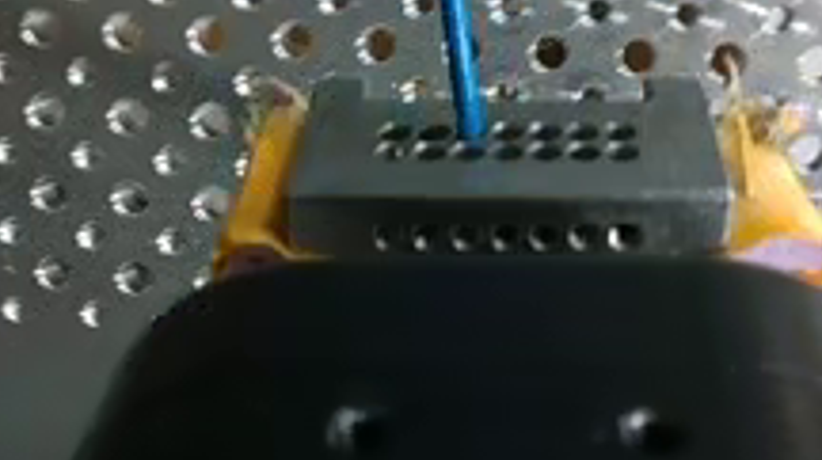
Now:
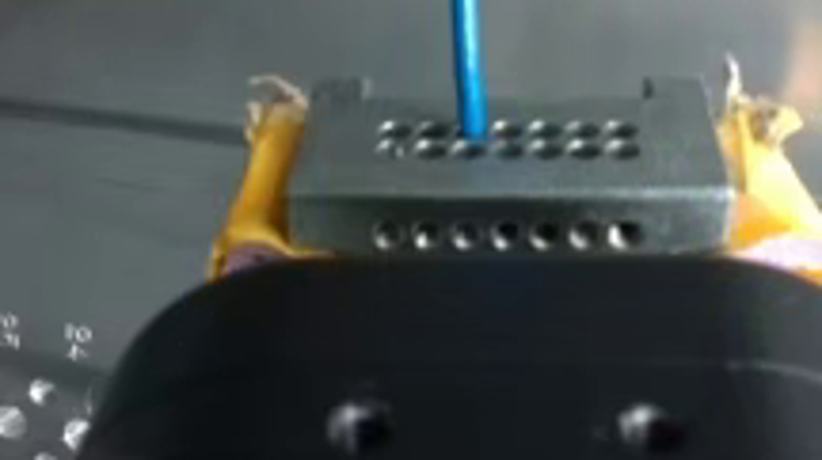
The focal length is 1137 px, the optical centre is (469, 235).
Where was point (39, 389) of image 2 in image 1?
out of view
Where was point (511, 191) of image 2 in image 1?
moved
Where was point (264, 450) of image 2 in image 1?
on the gripper
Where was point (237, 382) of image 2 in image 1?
on the gripper
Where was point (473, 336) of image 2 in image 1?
on the gripper
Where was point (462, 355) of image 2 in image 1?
on the gripper
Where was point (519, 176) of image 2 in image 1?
moved
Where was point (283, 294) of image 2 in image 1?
on the gripper
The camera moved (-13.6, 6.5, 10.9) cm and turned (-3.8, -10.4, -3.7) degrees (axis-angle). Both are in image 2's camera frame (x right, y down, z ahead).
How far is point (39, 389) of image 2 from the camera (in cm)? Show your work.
In image 1: out of view, so can't triangulate
Depth ≈ 28.2 cm
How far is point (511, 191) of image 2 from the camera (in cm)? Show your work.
In image 1: it moved, so can't triangulate
Depth ≈ 11.8 cm
